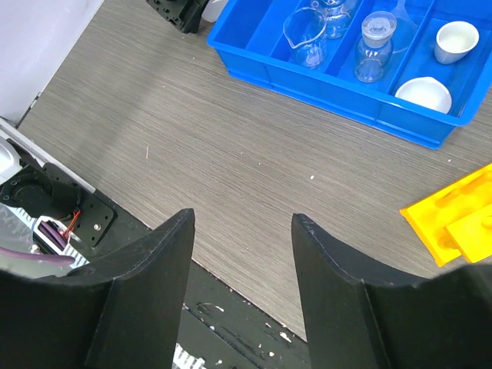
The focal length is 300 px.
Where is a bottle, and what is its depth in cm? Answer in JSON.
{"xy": [374, 46], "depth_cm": 36.6}
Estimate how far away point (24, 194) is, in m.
0.413
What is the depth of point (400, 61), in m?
0.423
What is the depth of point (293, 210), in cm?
42.0
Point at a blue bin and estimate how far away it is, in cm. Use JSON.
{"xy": [248, 40], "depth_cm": 50.2}
